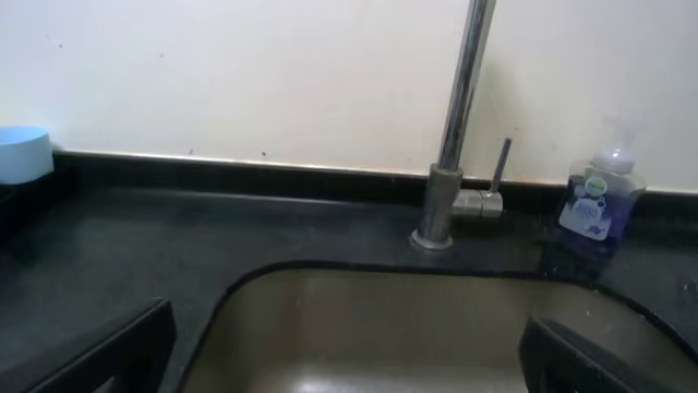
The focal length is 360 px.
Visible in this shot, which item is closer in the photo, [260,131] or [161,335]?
[161,335]

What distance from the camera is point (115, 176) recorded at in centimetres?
47.9

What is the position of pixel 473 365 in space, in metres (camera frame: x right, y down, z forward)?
(0.156, 0.204, 0.440)

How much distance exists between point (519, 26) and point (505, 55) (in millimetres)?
33

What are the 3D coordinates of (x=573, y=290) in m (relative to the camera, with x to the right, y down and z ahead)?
(0.251, 0.101, 0.394)

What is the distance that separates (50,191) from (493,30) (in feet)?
1.861

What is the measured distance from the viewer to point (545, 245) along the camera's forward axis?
0.448 metres

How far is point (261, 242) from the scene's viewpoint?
0.403 m

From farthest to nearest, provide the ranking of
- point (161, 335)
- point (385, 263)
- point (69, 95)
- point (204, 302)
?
1. point (69, 95)
2. point (385, 263)
3. point (204, 302)
4. point (161, 335)

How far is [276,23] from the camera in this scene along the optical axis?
413 millimetres

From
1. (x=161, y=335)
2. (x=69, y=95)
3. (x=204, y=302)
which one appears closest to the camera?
(x=161, y=335)

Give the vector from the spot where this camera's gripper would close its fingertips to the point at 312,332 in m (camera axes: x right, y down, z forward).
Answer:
(-0.041, 0.118, 0.313)

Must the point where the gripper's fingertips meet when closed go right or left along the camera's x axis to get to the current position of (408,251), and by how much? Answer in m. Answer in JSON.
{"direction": "right", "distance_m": 0.070}

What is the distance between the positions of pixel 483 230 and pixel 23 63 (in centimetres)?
60.5

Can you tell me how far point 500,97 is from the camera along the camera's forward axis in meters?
0.458

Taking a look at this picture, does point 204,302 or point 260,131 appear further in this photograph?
point 260,131

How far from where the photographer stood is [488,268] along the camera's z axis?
0.394 metres

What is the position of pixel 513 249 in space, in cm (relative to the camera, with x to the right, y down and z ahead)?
(20.0, 6.0, 43.1)

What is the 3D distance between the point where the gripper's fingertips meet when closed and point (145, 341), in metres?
0.050

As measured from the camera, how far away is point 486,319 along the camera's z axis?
0.412 metres

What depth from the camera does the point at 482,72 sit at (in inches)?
17.44

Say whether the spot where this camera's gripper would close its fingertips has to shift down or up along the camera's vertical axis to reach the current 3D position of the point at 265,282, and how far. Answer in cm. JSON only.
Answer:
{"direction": "down", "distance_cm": 4.7}

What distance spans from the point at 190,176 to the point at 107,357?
0.447 meters

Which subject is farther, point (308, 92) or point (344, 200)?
point (344, 200)

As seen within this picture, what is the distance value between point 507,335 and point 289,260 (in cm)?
27.3

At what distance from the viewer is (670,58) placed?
439 mm

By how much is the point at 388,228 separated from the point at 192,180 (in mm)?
272
